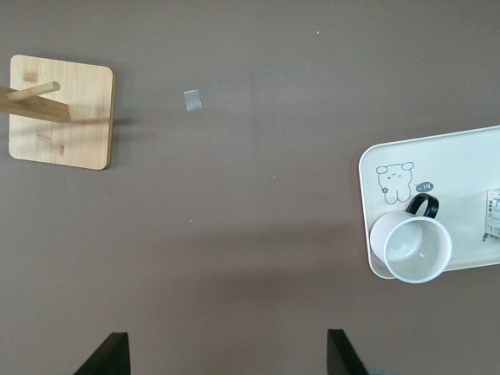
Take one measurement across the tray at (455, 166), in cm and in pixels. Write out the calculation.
Physical size ~ 22.1 cm
Edge pixels: (439, 135), (457, 269)
Size in the image = sqrt((457 - 439)**2 + (269 - 135)**2) = 135 px
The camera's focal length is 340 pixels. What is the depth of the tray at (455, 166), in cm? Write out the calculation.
Distance = focal length * physical size / size in the image = 340 * 22.1 / 135 = 55.7 cm
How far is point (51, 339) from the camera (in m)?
0.59
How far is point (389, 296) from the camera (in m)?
0.56
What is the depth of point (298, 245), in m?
0.55
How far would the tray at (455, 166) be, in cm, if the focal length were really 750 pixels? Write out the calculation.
Distance = focal length * physical size / size in the image = 750 * 22.1 / 135 = 122.8 cm
